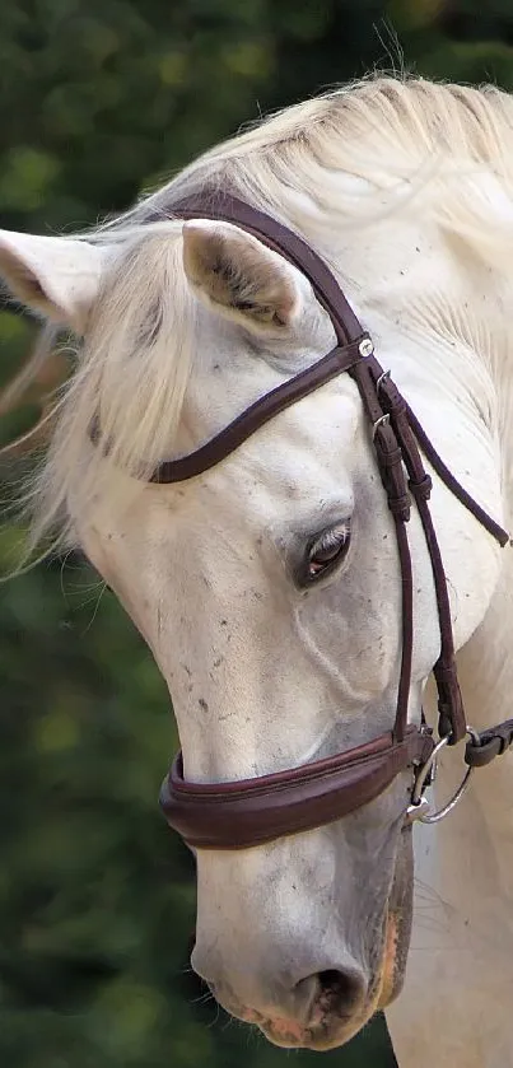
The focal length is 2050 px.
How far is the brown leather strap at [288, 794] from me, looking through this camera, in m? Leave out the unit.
1.468

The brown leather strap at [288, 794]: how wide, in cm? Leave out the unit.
4.5

